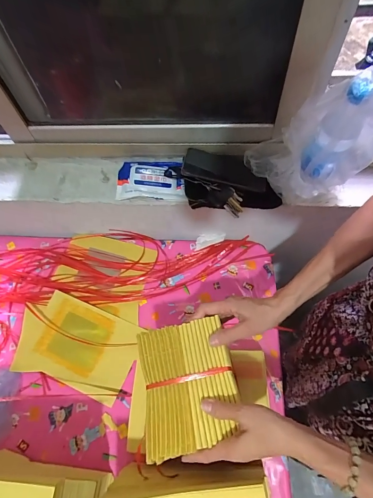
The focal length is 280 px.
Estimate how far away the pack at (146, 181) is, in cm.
61.4
